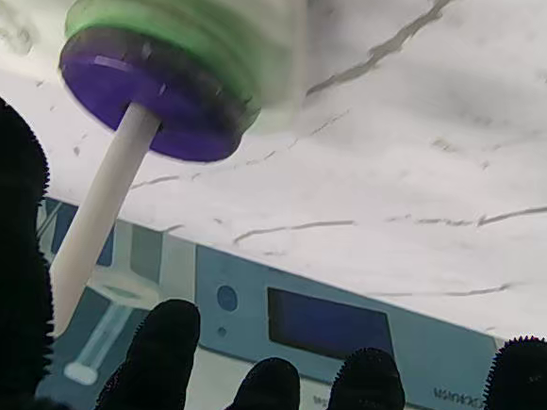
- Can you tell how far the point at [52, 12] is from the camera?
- 15.8 centimeters
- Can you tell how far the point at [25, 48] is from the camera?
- 17.9 centimeters
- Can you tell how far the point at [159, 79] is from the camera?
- 12.4 centimeters
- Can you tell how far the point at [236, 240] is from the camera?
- 34.8 centimeters
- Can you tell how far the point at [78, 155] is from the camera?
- 30.6 centimeters
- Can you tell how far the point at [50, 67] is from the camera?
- 19.6 centimeters
